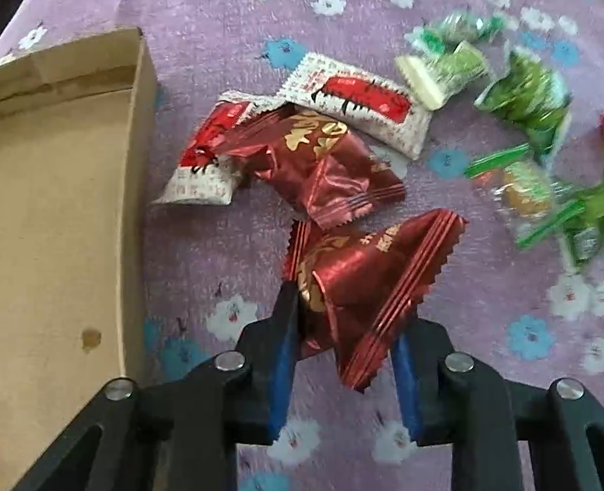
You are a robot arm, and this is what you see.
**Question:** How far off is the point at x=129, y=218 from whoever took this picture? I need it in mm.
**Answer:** 129 millimeters

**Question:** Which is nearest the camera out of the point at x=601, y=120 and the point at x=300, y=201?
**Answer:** the point at x=300, y=201

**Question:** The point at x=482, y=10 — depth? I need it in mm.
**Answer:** 188 millimeters

